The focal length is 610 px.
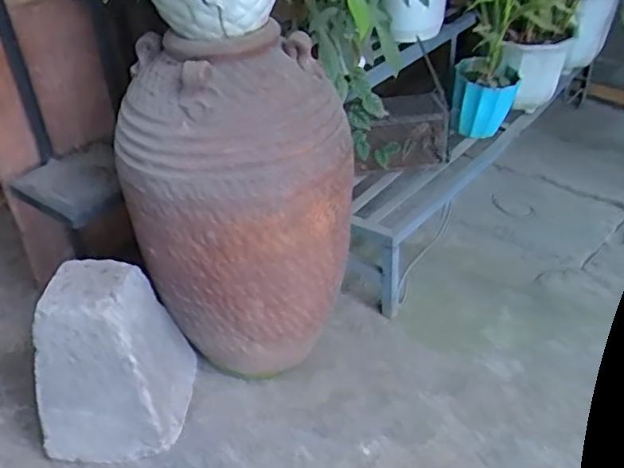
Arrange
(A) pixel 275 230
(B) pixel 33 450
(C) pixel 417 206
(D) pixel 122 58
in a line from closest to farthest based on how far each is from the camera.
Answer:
1. (A) pixel 275 230
2. (B) pixel 33 450
3. (D) pixel 122 58
4. (C) pixel 417 206

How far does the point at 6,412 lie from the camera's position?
1096mm

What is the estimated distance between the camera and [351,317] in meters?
1.291

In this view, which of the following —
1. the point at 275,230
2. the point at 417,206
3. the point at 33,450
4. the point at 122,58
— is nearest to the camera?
the point at 275,230

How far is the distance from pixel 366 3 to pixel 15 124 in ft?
2.205

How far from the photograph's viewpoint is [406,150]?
128.6cm

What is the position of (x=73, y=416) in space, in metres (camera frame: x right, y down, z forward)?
(-0.367, 0.281, 0.933)

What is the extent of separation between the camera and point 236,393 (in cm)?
113.6

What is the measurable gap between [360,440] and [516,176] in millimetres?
1035

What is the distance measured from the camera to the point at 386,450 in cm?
102.3

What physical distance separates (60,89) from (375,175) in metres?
0.678

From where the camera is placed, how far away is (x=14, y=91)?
1.100m

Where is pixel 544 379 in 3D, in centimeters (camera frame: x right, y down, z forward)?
(44.5, 27.9, 116.2)

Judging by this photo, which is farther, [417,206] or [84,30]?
[417,206]

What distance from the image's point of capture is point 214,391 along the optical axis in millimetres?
1140

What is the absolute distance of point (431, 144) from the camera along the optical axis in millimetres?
1337

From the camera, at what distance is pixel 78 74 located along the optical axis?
118.3cm

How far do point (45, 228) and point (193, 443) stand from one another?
557 millimetres

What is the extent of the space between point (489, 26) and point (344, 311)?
77.5cm

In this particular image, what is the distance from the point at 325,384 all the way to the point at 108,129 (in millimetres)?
652

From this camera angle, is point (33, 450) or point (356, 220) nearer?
point (33, 450)

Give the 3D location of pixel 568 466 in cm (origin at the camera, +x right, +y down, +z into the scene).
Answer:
(42.0, 38.1, 99.0)

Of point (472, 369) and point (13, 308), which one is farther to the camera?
point (13, 308)
